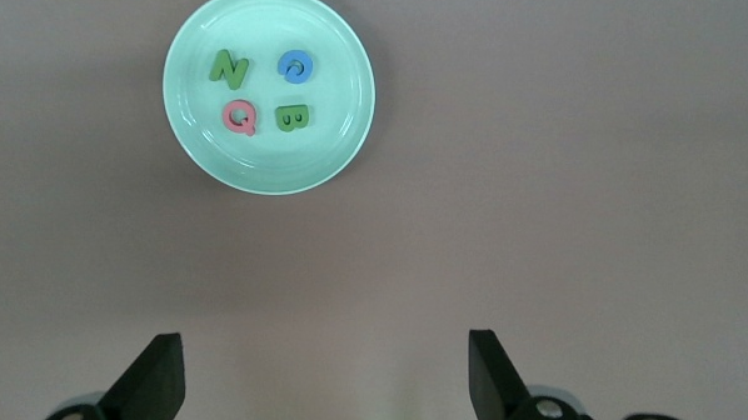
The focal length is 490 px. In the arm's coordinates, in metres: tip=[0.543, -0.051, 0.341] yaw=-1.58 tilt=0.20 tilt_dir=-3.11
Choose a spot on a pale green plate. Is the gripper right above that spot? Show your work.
Pale green plate: pixel (332, 143)
Spot straight below the gripper: (340, 119)
Error right in the picture ≈ -0.009 m
Error up in the picture ≈ -0.024 m
Picture right, in the arm's axes = (cos(yaw), sin(yaw)) = (cos(-1.58), sin(-1.58)) = (-0.009, -1.000)
Picture up, in the arm's axes = (-sin(yaw), cos(yaw)) = (1.000, -0.009)
Move = error right × picture right + error up × picture up = -0.009 × (-0.009, -1.000) + (-0.024) × (1.000, -0.009) = (-0.024, 0.009) m
New position = tip + move = (0.543, -0.051) + (-0.024, 0.009) = (0.519, -0.042) m
Distance to move = √((-0.024)² + 0.009²) = 0.026 m
Lined up (within 0.02 m)? 0.026 ≥ 0.02, so no
